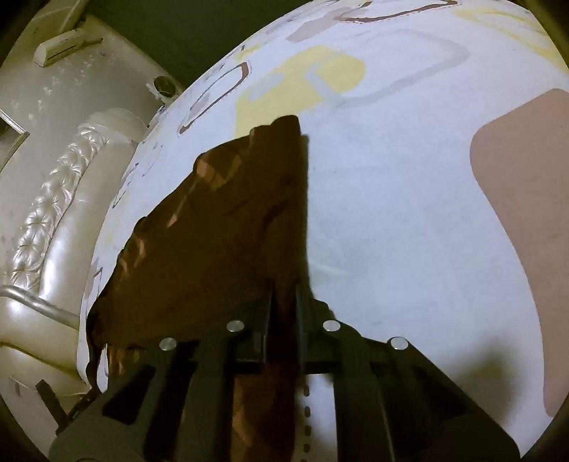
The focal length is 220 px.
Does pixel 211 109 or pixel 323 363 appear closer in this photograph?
pixel 323 363

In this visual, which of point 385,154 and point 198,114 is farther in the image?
point 198,114

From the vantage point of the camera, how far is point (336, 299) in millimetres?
90

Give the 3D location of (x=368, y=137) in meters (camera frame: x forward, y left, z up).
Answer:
(0.115, -0.049, 0.056)

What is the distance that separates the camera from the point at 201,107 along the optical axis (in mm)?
440

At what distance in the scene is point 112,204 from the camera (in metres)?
0.896

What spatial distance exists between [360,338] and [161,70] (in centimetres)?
326.8

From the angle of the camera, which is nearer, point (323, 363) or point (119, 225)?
point (323, 363)

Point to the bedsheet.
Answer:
(391, 213)

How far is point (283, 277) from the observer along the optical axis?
0.380ft

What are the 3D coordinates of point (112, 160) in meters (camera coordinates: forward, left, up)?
(1.077, 1.162, 0.470)

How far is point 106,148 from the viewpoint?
3.485 ft

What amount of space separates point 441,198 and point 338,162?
6.4cm

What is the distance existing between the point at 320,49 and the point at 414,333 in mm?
319

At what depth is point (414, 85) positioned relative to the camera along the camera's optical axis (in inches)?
4.24

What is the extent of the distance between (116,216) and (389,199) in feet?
2.832

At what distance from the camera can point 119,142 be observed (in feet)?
3.789

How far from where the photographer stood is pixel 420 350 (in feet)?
0.199
